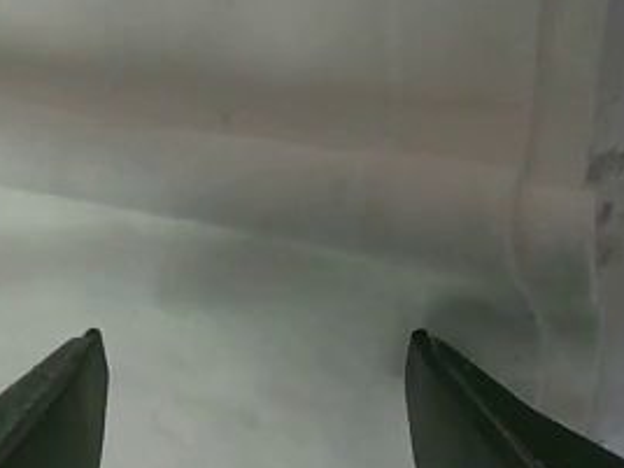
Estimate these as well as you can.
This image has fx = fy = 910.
**is the spot at (x=322, y=243) closer than 8 centimeters to the camera**
No

**Need depth of the spot at (x=234, y=117) from the camera. I need it in cm.**
14.8

**Depth to the spot at (x=303, y=322), please. I need it in cm.**
15.8

**Report the depth value at the spot at (x=450, y=359). I need it in cm.**
13.4

**How much distance separates the camera from the spot at (x=345, y=257) (cm)?**
15.1

**Please tell me the depth of the spot at (x=441, y=43) as seen from the camera. I need it in cm.**
13.2

